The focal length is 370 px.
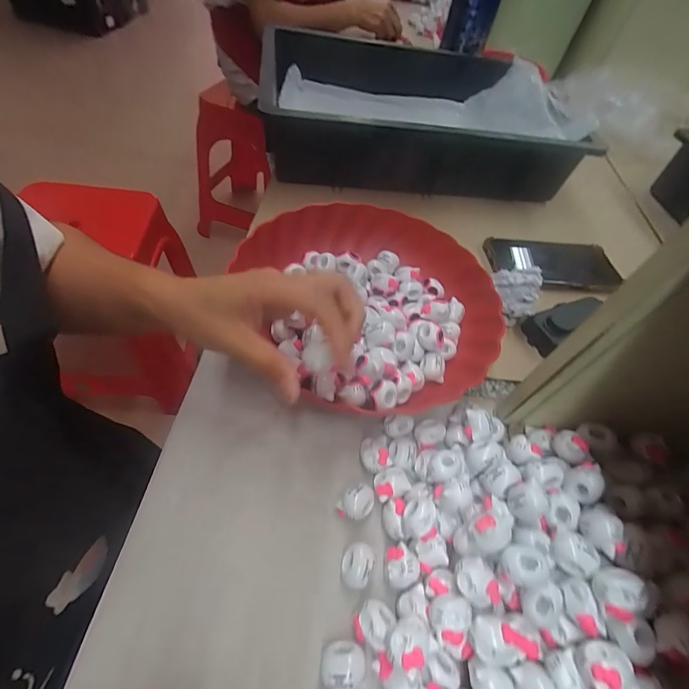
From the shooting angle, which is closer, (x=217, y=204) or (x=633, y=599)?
(x=633, y=599)

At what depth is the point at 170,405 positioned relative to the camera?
0.982 metres

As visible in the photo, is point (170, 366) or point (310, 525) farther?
point (170, 366)

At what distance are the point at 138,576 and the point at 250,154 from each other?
5.604ft

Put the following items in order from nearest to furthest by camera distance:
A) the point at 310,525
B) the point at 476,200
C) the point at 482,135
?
the point at 310,525 → the point at 482,135 → the point at 476,200

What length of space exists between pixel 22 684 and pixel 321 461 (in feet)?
0.628

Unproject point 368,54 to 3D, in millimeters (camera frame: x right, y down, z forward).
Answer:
(41, -482, 611)

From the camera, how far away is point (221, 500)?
0.831 feet

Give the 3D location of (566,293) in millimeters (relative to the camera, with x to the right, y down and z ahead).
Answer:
(257, -59, 425)

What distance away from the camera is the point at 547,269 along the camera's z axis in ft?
1.470

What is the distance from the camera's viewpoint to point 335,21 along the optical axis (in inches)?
33.31

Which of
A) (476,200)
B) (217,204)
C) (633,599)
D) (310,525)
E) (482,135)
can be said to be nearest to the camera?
(633,599)

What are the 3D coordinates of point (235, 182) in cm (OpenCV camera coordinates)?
(-50.9, -75.5, 171.5)

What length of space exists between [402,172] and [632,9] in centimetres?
68.9

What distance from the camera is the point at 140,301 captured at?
0.772 feet

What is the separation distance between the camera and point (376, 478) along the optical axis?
27.3 cm

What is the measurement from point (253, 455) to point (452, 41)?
2.750 ft

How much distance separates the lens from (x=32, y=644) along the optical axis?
18.9cm

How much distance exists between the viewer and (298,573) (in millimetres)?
239

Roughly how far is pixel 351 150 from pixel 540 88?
34.1 centimetres

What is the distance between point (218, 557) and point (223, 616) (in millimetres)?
32

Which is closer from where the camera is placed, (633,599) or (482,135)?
(633,599)

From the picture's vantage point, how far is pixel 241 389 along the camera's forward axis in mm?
303
